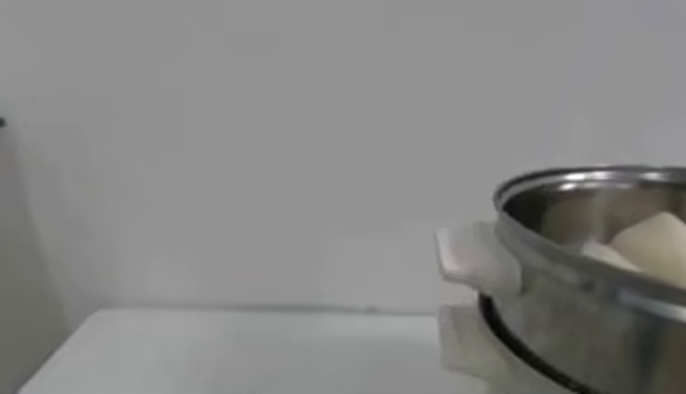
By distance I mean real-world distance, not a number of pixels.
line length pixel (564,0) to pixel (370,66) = 8.0 inches
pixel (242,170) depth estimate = 27.3 inches
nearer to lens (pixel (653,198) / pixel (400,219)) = Pixel (653,198)
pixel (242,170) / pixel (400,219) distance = 7.3 inches
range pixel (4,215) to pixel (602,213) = 25.0 inches
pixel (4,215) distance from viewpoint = 28.1 inches
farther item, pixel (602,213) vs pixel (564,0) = Pixel (564,0)
